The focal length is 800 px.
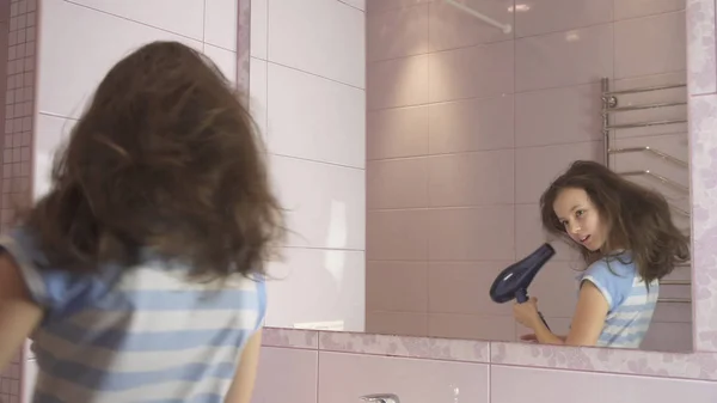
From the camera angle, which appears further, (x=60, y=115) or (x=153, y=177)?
(x=60, y=115)

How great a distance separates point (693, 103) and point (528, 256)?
38 cm

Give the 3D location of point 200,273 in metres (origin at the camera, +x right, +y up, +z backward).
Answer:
(-0.18, -0.08, -0.89)

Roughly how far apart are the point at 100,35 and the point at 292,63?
1.46 feet

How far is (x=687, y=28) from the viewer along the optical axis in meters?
1.29

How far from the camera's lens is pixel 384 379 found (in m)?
1.54

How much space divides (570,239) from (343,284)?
1.75 ft

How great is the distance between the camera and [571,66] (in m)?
1.41

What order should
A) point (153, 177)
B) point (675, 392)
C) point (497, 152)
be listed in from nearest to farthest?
point (153, 177), point (675, 392), point (497, 152)

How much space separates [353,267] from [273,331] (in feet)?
0.80

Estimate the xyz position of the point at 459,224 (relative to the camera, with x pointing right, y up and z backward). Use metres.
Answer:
(0.19, -0.04, -1.50)

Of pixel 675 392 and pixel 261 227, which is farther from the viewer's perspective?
pixel 675 392

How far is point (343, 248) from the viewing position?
1.72 meters

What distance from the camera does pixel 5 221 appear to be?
1518 mm

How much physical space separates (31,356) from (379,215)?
2.37ft

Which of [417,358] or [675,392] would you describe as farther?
[417,358]

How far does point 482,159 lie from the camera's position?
1485 millimetres

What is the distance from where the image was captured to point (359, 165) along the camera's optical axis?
1.68 meters

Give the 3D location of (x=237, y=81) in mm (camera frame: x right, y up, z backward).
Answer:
(-287, 283, -1884)

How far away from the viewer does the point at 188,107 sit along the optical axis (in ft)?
2.91

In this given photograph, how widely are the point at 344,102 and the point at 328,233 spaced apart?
29cm

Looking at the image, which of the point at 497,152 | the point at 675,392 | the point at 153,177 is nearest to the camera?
the point at 153,177

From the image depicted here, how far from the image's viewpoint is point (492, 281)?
1.46 meters
